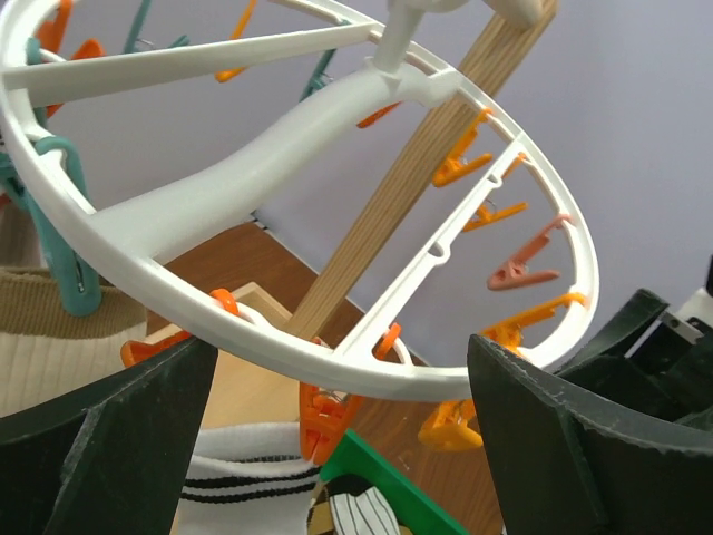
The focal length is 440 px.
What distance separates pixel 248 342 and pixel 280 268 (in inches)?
29.15

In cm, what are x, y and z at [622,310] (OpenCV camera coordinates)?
(18.9, 2.9, 31.4)

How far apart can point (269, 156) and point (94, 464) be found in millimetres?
122

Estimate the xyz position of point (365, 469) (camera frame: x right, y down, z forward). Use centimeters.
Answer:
(0.3, 26.2, 57.0)

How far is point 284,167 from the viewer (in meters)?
0.172

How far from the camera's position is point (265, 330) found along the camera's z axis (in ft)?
0.443

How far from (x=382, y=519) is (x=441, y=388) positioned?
0.459 metres

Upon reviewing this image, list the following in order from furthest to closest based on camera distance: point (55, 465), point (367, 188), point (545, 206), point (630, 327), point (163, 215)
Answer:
point (367, 188) → point (545, 206) → point (630, 327) → point (163, 215) → point (55, 465)

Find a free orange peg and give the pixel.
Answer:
(524, 268)

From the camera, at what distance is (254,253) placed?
33.76 inches

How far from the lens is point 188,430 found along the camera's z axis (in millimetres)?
125

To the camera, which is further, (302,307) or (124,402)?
(302,307)

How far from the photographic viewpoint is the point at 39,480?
6.7 centimetres

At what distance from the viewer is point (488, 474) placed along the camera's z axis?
0.719 m

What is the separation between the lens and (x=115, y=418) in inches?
3.43

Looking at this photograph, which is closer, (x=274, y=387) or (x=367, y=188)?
(x=274, y=387)

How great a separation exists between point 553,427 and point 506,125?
29.5 cm

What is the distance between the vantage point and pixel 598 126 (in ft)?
2.095
